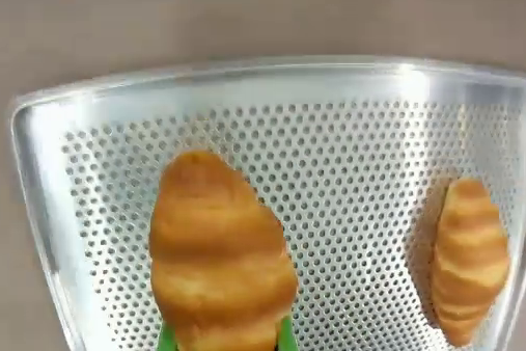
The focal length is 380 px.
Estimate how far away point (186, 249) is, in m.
0.114
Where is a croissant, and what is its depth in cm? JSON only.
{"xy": [223, 277], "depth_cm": 11.3}
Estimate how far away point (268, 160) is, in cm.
22.9
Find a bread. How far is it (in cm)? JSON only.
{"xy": [470, 255], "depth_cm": 22.4}
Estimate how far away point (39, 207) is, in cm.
22.2
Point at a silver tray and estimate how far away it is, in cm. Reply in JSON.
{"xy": [351, 144], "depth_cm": 22.9}
